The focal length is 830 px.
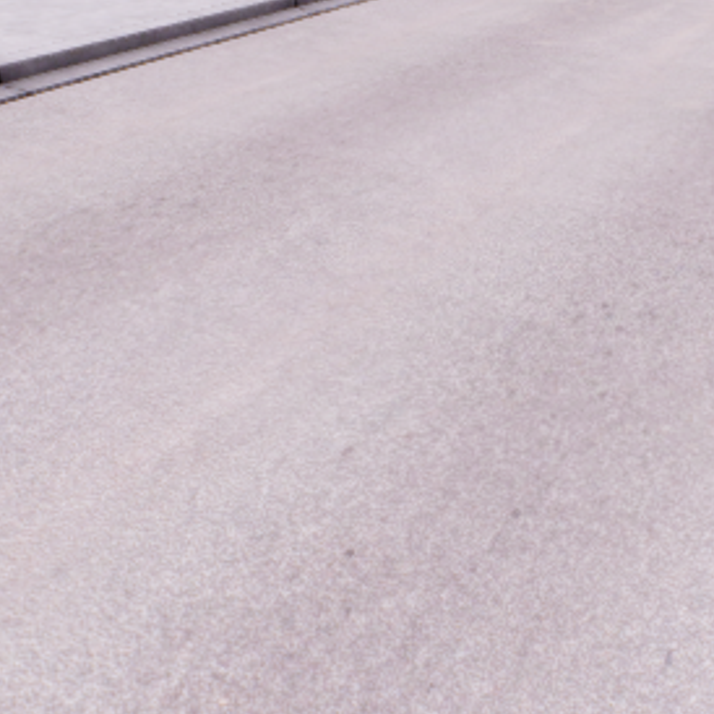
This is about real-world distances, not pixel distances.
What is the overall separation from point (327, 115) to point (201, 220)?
2.64 m

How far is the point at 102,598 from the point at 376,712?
1242mm

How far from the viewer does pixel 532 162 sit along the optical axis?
7325 mm

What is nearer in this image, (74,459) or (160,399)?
(74,459)

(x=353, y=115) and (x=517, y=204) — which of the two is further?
(x=353, y=115)

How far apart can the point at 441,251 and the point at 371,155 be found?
210 cm

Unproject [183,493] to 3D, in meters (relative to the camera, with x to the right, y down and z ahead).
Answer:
(-0.74, 0.60, 4.12)

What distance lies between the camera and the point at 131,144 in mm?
8217

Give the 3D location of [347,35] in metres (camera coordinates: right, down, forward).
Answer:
(-0.07, -4.58, 11.78)

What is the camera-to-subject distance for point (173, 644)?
11.2 feet

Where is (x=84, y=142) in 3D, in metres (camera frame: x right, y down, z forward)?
(-2.42, -2.04, 8.33)

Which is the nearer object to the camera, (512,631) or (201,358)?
(512,631)

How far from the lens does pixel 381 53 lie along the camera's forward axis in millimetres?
10858

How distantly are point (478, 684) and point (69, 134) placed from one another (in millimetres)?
7100

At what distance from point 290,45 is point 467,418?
8.43 metres

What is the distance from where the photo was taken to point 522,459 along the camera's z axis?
4040 mm

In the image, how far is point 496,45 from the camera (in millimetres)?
11070

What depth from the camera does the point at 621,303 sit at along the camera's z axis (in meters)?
5.17

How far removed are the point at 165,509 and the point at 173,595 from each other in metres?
0.51

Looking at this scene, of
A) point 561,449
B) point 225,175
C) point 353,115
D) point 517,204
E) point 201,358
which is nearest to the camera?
point 561,449

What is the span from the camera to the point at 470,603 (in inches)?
133

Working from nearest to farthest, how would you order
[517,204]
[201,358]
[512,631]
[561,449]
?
[512,631] → [561,449] → [201,358] → [517,204]

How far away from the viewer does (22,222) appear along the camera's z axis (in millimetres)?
6835
